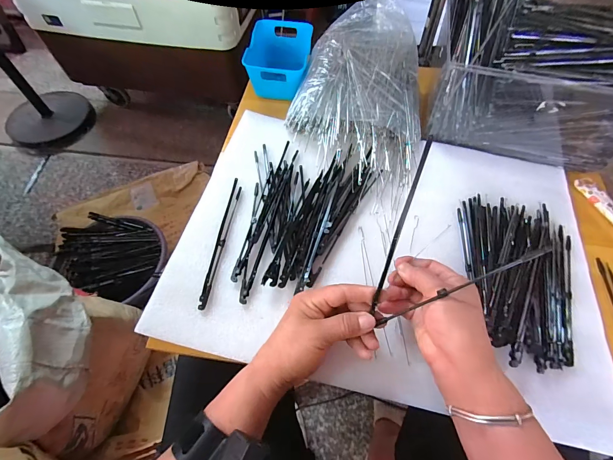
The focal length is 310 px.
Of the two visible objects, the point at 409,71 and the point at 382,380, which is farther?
the point at 409,71

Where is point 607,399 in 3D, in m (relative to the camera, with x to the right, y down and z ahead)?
(0.308, 0.173, 0.319)

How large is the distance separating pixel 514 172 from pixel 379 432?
0.571 m

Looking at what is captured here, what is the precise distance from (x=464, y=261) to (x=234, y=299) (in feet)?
0.946

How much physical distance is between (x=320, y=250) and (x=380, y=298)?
0.110 meters

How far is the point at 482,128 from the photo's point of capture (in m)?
0.463

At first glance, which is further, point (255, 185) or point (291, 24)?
point (291, 24)

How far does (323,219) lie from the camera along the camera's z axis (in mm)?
409

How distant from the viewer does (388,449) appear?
62.7 cm

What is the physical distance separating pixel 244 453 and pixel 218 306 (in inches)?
6.32

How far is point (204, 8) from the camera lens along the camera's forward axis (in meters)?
0.868

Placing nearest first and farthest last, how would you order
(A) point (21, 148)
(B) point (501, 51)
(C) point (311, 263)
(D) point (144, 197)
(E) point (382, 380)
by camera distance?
(E) point (382, 380) → (C) point (311, 263) → (B) point (501, 51) → (D) point (144, 197) → (A) point (21, 148)

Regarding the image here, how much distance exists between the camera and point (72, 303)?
1.540 feet

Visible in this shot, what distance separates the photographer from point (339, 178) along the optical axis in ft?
1.468

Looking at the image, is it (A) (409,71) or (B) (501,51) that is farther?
(A) (409,71)

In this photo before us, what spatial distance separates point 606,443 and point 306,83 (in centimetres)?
56.2

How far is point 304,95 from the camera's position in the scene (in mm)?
488

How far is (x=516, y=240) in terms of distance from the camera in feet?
1.304

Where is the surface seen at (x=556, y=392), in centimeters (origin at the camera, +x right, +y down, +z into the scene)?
(25.9, 16.8, 32.3)

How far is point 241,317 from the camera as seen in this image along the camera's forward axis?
1.168 ft

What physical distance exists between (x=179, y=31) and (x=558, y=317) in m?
1.121

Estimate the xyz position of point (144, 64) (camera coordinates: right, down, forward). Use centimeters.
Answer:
(-57.6, -58.8, 111.0)

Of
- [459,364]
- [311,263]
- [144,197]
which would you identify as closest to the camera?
[459,364]
